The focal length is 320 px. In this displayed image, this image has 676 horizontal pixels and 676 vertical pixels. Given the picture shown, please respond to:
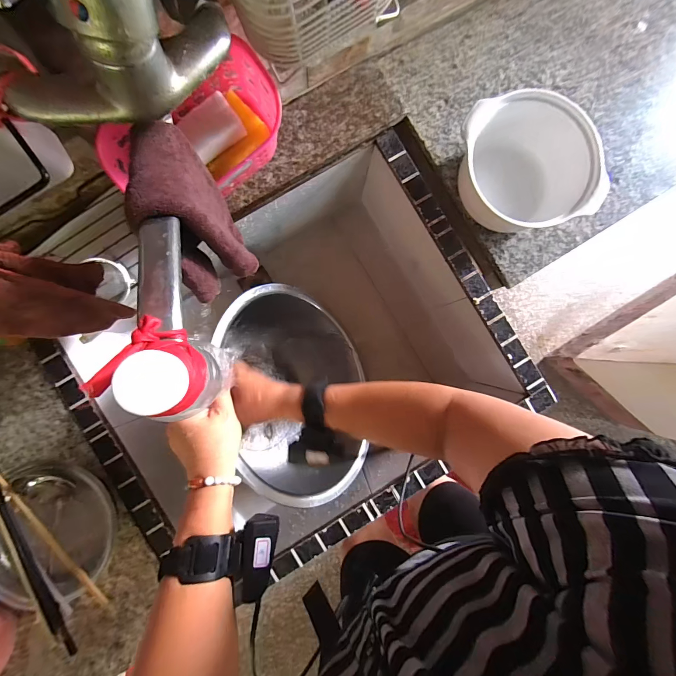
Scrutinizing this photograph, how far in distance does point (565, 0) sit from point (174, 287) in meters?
0.798

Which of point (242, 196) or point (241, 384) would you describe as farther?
point (242, 196)

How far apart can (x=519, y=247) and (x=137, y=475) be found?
27.32 inches

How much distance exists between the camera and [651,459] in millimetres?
185

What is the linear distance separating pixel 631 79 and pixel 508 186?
0.316m

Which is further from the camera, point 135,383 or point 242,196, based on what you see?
point 242,196

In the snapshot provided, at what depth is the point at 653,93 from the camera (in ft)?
1.745

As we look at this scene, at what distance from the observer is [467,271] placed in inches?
20.24

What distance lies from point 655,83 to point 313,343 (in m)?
0.750

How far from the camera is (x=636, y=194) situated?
53.1cm

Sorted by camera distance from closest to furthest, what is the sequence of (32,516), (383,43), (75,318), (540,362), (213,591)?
(213,591) < (75,318) < (32,516) < (383,43) < (540,362)

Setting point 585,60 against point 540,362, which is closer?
point 585,60

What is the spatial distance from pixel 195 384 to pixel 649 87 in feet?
2.741

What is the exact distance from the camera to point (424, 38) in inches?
20.25

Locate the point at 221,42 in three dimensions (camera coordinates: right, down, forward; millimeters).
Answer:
(-89, -227, 243)

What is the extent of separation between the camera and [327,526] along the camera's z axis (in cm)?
48.6

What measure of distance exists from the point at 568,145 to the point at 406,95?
25.2 cm

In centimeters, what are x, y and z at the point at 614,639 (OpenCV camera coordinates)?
(11.9, 13.0, 13.6)

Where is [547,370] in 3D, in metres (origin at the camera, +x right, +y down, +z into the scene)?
(0.861, 0.134, 1.305)

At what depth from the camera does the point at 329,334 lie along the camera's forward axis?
65.7cm

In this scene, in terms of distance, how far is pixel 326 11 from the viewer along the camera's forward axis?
0.877ft

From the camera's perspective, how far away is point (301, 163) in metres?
0.485

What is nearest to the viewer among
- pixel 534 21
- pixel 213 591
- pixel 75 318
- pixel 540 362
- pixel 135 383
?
pixel 135 383
